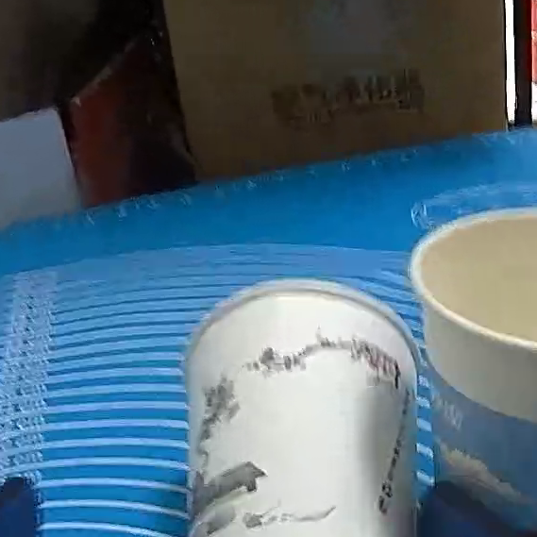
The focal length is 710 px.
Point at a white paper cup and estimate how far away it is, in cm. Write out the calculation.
Position in the image: (301, 377)
Edges: (191, 469), (412, 469)
Size in the image = 412 - 191 = 221 px
Physical size ≈ 5.2 cm
Distance = focal length * physical size / size in the image = 710 * 5.2 / 221 = 16.7 cm
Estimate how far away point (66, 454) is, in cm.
24.2
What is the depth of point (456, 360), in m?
0.131
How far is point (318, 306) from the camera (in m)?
0.178
